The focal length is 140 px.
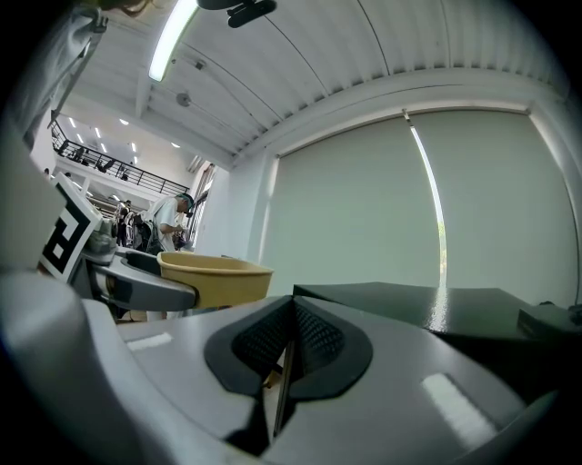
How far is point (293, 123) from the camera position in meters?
1.51

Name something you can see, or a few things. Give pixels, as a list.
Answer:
- container (215, 277)

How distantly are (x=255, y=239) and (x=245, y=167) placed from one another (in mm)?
1310

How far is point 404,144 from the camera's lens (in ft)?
3.05

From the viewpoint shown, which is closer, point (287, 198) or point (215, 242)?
point (287, 198)

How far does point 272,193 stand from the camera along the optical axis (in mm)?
1844

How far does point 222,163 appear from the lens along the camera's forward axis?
2.31m

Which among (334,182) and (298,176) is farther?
(298,176)

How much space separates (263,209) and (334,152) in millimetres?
1101

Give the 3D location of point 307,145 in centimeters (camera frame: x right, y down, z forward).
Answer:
(19.0, -112.3, 165.3)

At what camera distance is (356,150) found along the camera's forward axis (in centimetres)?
122.5

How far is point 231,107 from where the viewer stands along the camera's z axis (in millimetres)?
1410

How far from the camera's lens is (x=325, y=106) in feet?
4.07

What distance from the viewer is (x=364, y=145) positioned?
1.18 metres

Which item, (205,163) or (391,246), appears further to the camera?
(205,163)

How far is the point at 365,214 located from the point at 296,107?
63.40 inches

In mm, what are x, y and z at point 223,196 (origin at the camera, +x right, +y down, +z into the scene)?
(-1341, -644, 2426)

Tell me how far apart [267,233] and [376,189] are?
128.6cm
